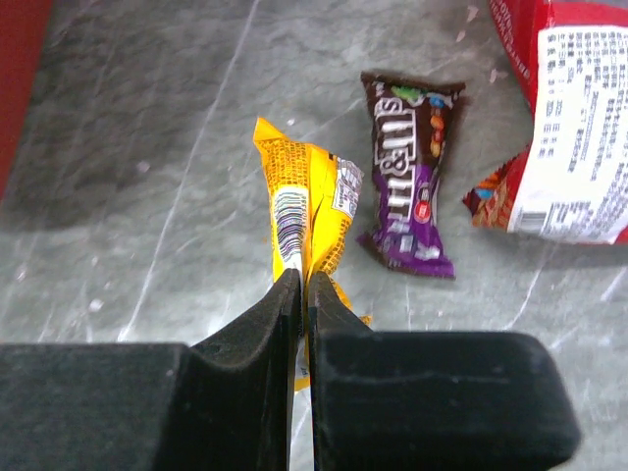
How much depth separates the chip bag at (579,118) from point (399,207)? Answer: Roughly 6.3 centimetres farther from the camera.
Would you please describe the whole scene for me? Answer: A black two-fingered gripper reaches in from the bottom of the view, over a crumpled yellow packet with white labels. To the right of it lies a brown and purple M&M's packet, and a red package with a large white printed label is partly in view at the right edge. Part of something red also shows in the top left corner, and everything is seen against a grey surface.
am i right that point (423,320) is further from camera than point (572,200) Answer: Yes.
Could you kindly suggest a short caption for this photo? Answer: Black gripper above colourful snack packets
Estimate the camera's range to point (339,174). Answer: Around 17.3 centimetres.
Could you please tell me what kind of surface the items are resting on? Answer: They are on a smooth, grey surface with pale streaks and shiny reflections.
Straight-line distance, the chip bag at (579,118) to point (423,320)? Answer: Roughly 14.3 centimetres in a straight line.
